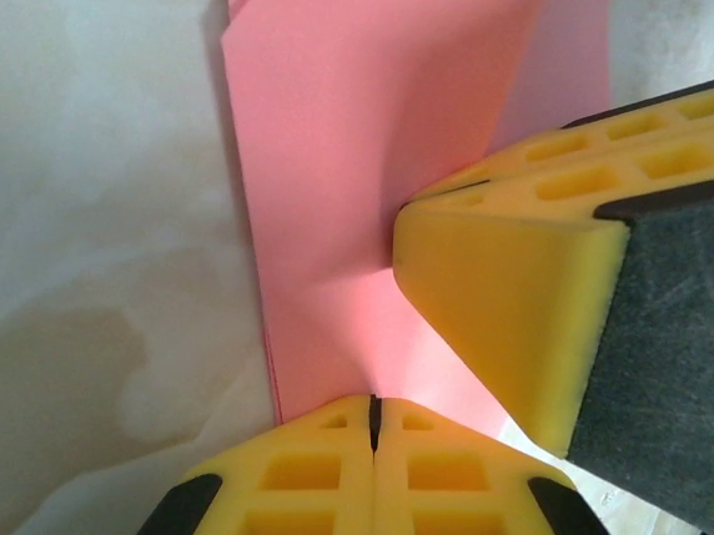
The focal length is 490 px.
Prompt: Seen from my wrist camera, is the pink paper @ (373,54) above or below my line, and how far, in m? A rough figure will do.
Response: 0.07 up

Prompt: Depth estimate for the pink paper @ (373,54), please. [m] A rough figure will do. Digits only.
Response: 0.08

